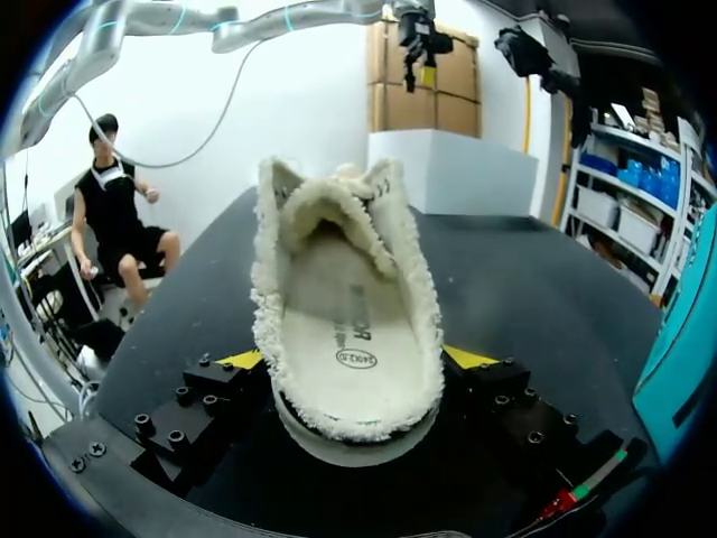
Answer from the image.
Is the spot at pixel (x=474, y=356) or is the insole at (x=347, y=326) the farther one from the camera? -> In terms of distance to the camera, between the spot at pixel (x=474, y=356) and the insole at (x=347, y=326) the larger belongs to the insole at (x=347, y=326).
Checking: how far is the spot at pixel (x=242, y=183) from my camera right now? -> The spot at pixel (x=242, y=183) has a depth from the camera of 135.3 cm.
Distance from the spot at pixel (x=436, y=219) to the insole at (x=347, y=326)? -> Measured point to point, the insole at (x=347, y=326) and the spot at pixel (x=436, y=219) are 30.6 cm apart.
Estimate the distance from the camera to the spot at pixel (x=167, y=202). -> Relative to the camera, the spot at pixel (x=167, y=202) sits at a depth of 126.8 cm.
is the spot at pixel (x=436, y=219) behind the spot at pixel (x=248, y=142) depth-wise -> No
